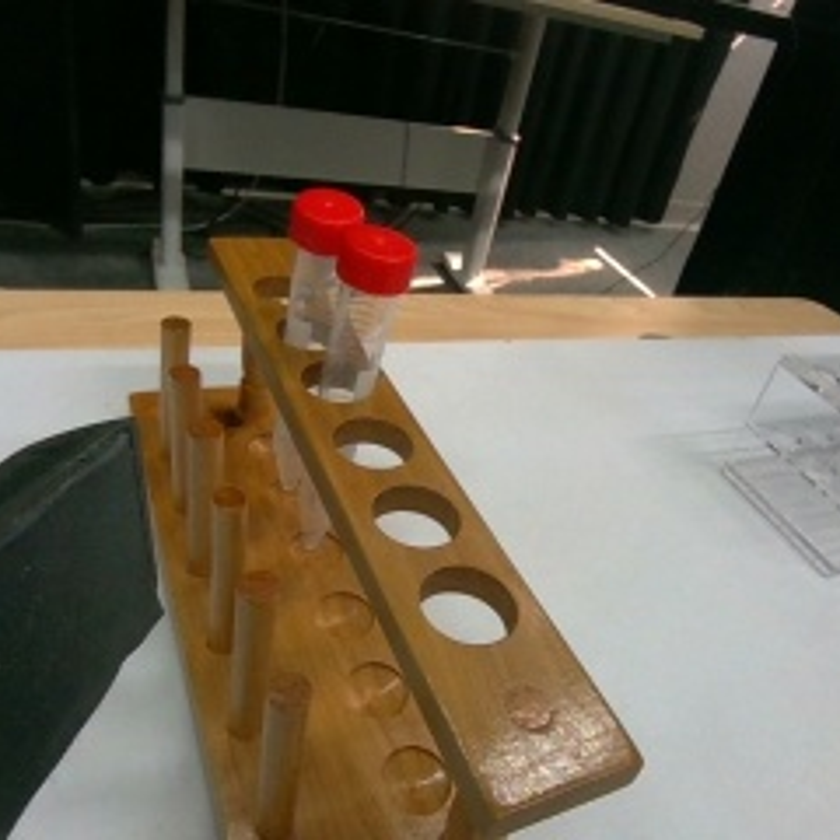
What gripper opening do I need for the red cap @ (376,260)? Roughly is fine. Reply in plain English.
The breadth of the red cap @ (376,260) is about 2 cm.
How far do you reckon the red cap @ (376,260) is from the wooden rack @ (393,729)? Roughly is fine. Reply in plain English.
distance from the red cap @ (376,260) to the wooden rack @ (393,729) is roughly 13 cm
